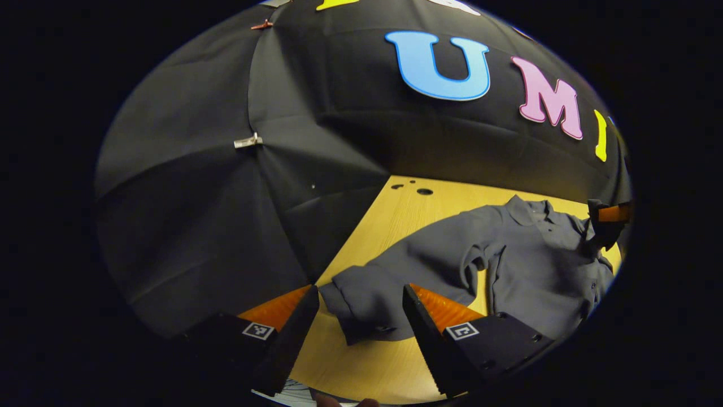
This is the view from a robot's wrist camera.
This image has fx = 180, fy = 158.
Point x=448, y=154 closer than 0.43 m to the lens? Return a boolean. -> false
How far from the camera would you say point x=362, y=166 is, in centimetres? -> It's roughly 65.9 cm from the lens.
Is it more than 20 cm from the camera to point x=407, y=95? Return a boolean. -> true
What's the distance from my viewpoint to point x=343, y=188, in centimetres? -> I'd estimate 67.1 cm.
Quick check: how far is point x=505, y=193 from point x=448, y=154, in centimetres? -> Roughly 27.7 cm.
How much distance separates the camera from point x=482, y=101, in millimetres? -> 364 mm or so.
